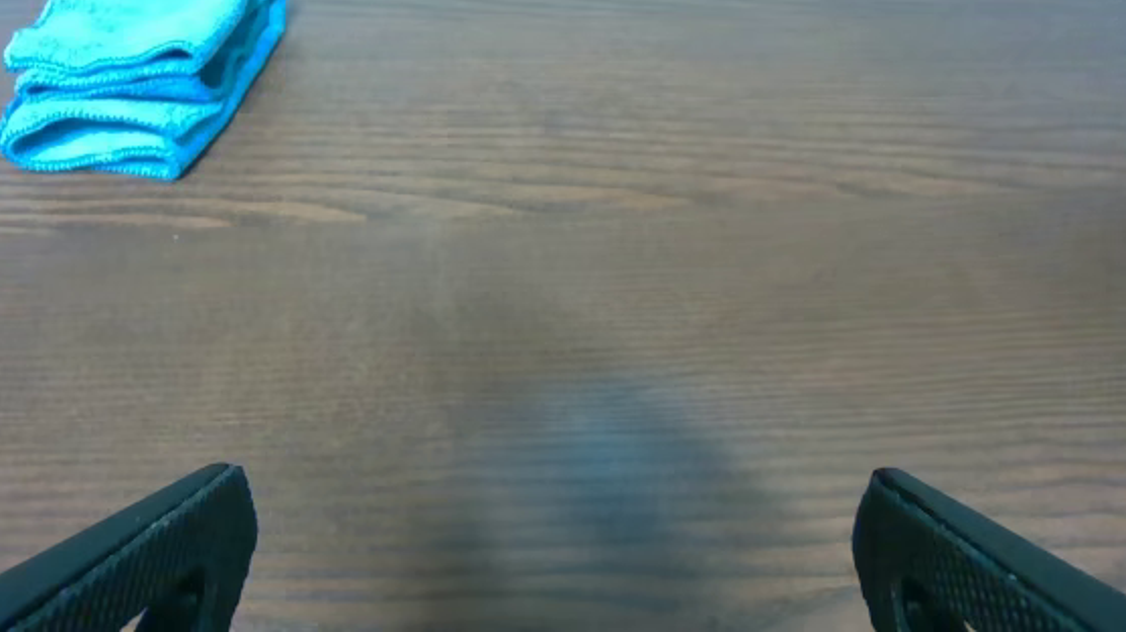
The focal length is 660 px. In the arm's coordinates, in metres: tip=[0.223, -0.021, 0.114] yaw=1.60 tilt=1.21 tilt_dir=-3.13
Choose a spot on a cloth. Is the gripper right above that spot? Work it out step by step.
Cloth: at (142, 53)
Where the gripper would land: below the picture
Offset right in the picture ≈ -0.190 m
Offset up in the picture ≈ 0.245 m
Picture right, in the arm's axes = (cos(yaw), sin(yaw)) = (cos(1.60), sin(1.60)) = (-0.029, 1.000)
Picture up, in the arm's axes = (-sin(yaw), cos(yaw)) = (-1.000, -0.029)
Move = offset right * picture right + offset up * picture up = -0.190 * (-0.029, 1.000) + 0.245 * (-1.000, -0.029) = (-0.239, -0.197) m
Goal = tip + move = (0.223, -0.021) + (-0.239, -0.197) = (-0.016, -0.218) m
Distance to move = sqrt((-0.239)^2 + (-0.197)^2) = 0.310 m
Lined up (within 0.02 m)? 0.310 >= 0.02, so no
